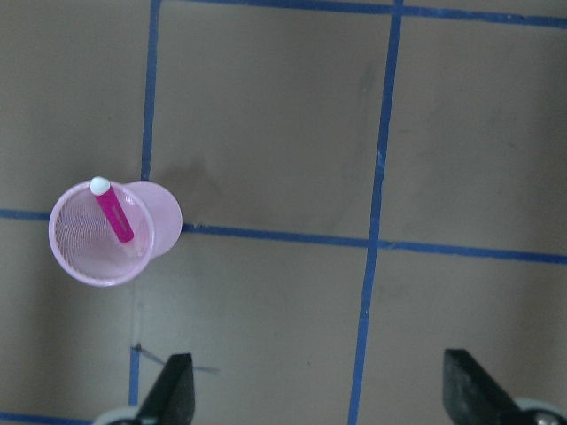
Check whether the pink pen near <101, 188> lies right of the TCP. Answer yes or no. No.
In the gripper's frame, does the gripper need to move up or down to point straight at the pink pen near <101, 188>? Up.
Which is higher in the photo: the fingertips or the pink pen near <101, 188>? The pink pen near <101, 188>.
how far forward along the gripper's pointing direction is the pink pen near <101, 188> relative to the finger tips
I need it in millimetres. 168 millimetres.
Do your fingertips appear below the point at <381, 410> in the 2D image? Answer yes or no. No.
